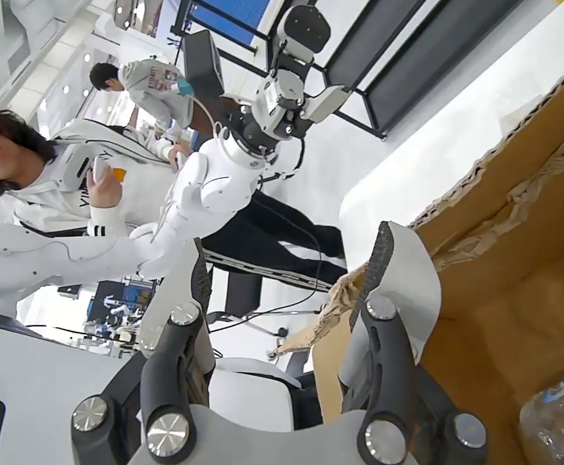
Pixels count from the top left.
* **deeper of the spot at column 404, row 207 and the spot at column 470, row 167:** the spot at column 404, row 207
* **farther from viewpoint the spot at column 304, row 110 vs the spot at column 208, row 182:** the spot at column 208, row 182
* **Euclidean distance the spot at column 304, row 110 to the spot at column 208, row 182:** 7 inches
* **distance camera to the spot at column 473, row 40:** 46 inches
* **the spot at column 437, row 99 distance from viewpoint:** 51 inches
